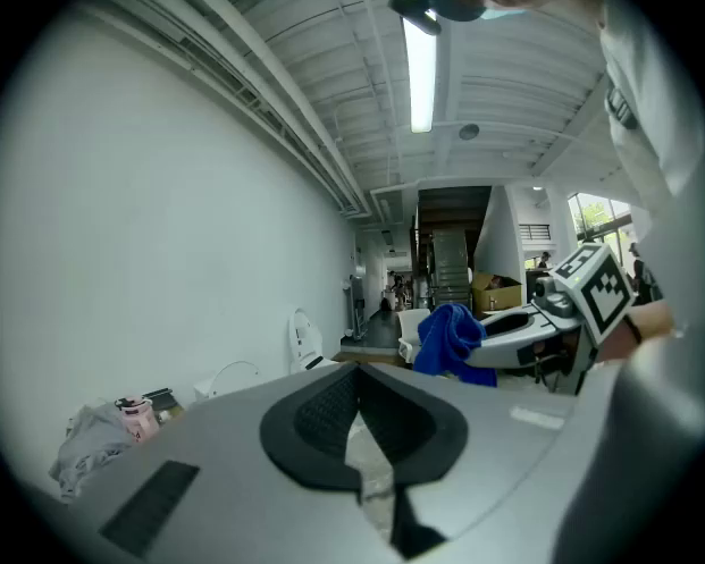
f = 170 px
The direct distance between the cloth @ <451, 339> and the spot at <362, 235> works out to 4.27 m.
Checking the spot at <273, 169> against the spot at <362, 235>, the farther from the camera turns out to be the spot at <362, 235>.
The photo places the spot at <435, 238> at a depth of 2.40 m.
